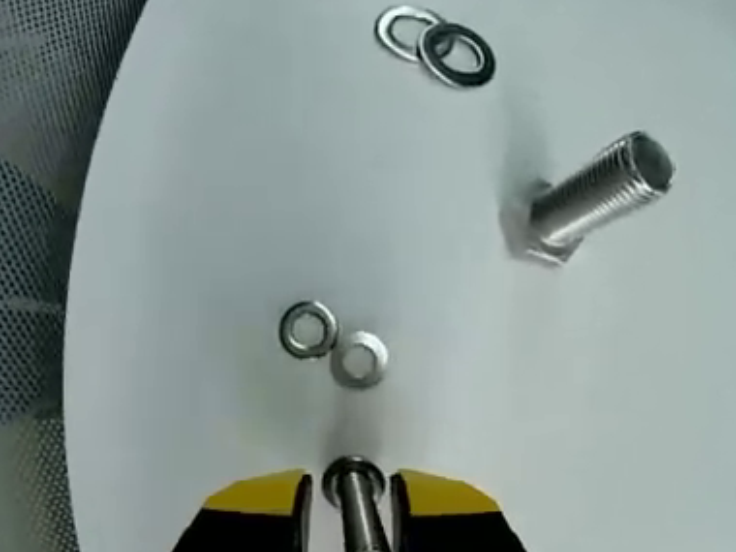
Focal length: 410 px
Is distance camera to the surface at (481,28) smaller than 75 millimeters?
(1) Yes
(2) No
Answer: 2
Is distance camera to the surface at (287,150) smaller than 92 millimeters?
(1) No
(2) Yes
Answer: 1
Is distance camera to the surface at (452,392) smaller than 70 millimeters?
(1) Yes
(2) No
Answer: 2
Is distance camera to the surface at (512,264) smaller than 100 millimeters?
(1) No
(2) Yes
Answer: 1
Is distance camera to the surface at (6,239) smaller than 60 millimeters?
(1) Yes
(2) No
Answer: 2
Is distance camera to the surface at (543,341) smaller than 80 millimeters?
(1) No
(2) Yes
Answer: 1
